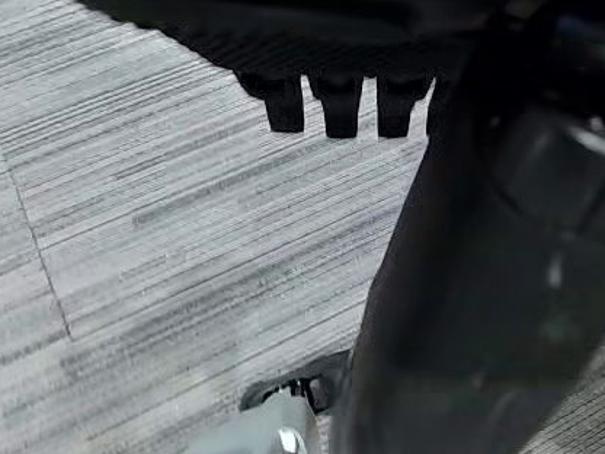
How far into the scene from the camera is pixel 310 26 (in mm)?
60

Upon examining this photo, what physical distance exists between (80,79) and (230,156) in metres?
0.254

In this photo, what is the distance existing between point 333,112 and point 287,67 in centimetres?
9.0

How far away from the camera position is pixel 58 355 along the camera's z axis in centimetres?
64.6

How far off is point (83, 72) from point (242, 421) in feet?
1.890

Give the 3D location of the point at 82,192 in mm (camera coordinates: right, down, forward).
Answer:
(-304, -50, 680)

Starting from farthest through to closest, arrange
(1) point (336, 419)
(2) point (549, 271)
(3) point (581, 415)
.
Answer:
(3) point (581, 415), (1) point (336, 419), (2) point (549, 271)

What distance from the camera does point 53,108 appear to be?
70.6 cm

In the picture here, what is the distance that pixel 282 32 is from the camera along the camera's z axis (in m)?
0.064

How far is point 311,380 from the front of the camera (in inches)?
22.68

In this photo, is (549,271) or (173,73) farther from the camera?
(173,73)

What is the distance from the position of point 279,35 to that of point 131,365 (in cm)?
64.2

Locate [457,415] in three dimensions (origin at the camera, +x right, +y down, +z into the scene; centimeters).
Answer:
(2.4, 2.9, 6.7)

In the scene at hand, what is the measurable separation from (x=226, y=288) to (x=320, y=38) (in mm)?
597

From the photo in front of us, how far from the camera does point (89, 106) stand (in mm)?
702

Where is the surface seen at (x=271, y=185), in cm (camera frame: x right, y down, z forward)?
(-4.3, -6.1, 66.0)

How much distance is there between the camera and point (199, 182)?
0.669 meters

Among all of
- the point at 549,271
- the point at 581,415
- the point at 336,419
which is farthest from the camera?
the point at 581,415

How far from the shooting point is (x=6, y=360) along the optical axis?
652 millimetres

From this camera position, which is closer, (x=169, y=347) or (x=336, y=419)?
(x=336, y=419)

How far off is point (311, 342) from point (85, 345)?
0.296 metres

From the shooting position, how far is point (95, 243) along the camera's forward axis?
26.26 inches
